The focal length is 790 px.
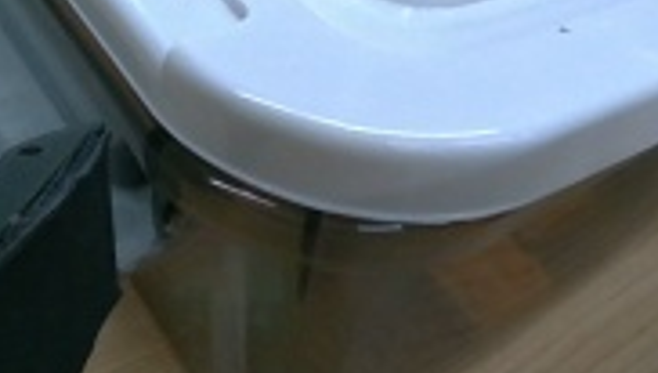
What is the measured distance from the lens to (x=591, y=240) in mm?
276

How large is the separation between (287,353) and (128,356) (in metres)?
0.08

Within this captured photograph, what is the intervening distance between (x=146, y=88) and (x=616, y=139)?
7.4cm

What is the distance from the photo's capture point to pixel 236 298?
0.16 meters

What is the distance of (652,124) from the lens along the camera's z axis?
0.424ft

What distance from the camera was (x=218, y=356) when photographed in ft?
0.63

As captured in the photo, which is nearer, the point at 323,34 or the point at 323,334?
the point at 323,34

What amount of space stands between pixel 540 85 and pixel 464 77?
0.01m

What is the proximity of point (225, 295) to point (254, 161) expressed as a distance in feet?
0.21

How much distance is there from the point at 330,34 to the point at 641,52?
0.05 m

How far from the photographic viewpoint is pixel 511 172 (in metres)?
0.11

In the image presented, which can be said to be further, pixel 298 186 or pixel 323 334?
pixel 323 334

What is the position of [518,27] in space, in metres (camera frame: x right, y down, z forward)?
(0.033, -0.027, 0.133)

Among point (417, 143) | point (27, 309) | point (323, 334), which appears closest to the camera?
point (27, 309)

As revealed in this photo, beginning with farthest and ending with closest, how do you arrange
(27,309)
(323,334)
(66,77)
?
1. (323,334)
2. (66,77)
3. (27,309)

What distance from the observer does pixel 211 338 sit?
0.621 ft

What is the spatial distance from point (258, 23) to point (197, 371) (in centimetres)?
12.2

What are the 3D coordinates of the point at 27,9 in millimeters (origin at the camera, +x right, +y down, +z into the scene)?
(-59, -35, 151)

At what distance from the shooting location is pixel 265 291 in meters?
0.15

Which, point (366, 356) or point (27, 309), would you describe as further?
point (366, 356)

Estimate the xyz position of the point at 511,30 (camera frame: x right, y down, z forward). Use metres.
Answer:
(0.031, -0.027, 0.132)

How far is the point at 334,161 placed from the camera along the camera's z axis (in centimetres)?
10.7

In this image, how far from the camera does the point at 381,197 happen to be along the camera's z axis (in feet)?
0.36
